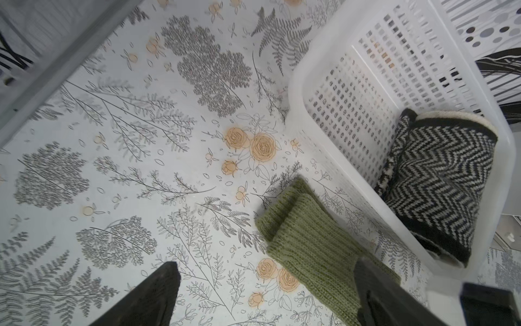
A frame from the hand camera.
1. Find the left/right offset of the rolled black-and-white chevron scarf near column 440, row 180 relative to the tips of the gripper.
Right 0.252m
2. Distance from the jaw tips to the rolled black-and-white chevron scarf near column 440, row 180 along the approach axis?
~0.161m
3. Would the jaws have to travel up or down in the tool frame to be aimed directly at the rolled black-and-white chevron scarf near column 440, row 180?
Down
